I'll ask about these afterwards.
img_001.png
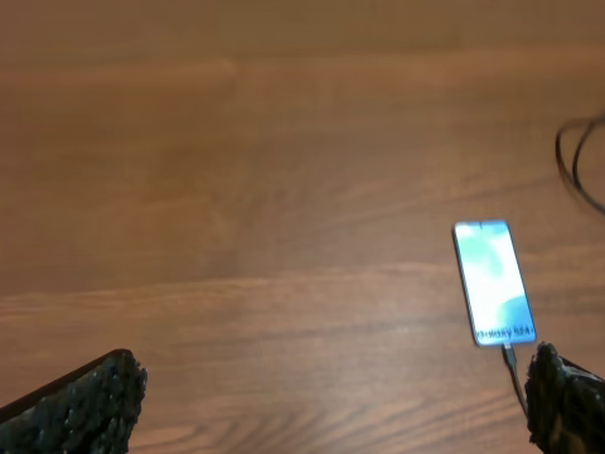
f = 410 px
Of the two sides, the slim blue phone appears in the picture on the right.
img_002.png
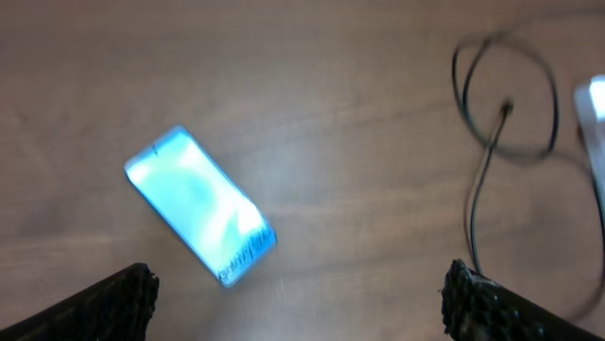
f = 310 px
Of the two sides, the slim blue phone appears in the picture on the left.
